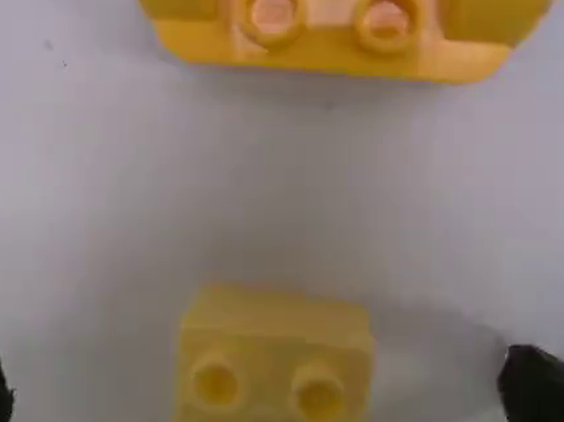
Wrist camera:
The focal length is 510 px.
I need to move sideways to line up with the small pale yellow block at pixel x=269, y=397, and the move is 0.2 cm right.
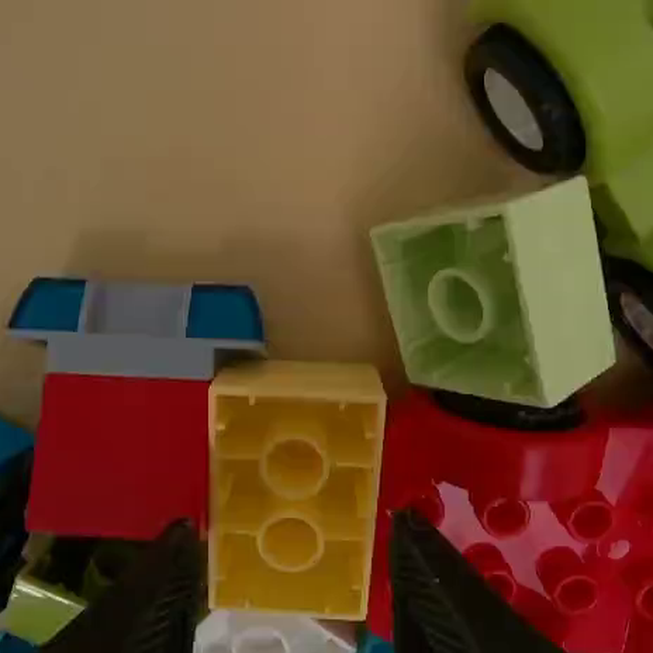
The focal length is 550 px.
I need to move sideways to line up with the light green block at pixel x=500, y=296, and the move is 3.2 cm right.
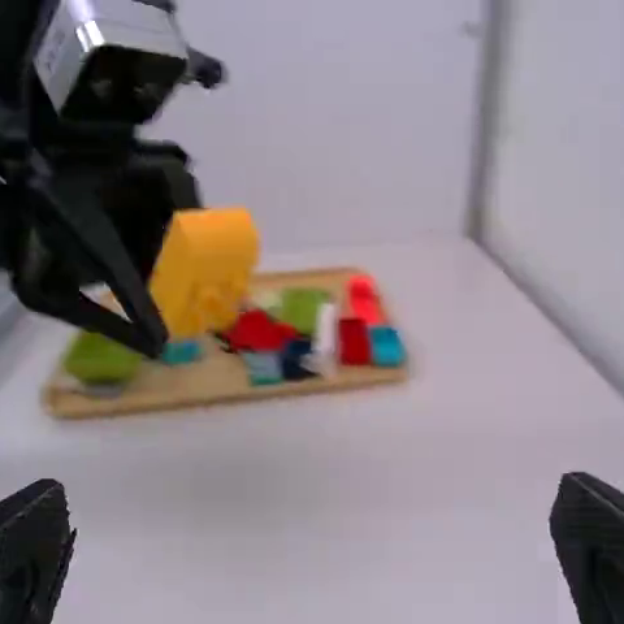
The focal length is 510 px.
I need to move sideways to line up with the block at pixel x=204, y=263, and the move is 3.9 cm left.
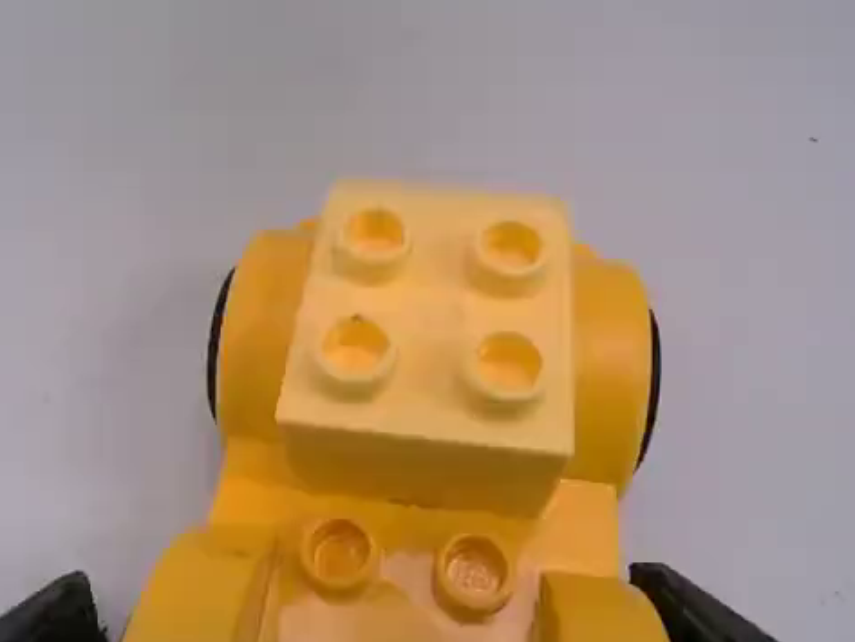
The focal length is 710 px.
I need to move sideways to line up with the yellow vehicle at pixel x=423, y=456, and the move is 0.7 cm right.
